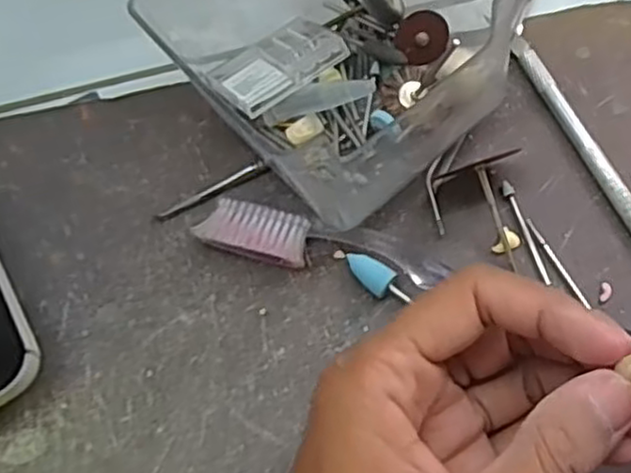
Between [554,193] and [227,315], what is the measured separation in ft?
0.41

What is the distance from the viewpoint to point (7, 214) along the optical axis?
292 millimetres

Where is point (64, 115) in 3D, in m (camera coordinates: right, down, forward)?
(-0.095, -0.051, 0.304)

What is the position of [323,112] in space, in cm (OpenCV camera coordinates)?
(0.4, -4.8, 26.7)

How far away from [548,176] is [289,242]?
9.9 cm

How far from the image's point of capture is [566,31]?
0.28 m

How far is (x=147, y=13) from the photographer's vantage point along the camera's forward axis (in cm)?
24.6

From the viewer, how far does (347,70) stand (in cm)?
27.5

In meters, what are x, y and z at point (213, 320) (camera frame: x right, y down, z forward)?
(-0.032, 0.026, 0.266)

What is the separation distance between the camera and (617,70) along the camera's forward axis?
0.873ft

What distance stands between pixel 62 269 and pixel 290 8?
0.409 ft

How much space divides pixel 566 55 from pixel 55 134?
20.5 cm

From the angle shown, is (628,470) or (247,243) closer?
(628,470)

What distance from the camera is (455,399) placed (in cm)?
21.2

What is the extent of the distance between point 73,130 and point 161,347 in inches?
3.78

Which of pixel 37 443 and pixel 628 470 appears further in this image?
pixel 37 443

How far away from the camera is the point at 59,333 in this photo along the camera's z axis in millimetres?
274

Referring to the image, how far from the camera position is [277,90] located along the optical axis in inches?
10.26

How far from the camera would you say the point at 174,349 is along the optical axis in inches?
10.43
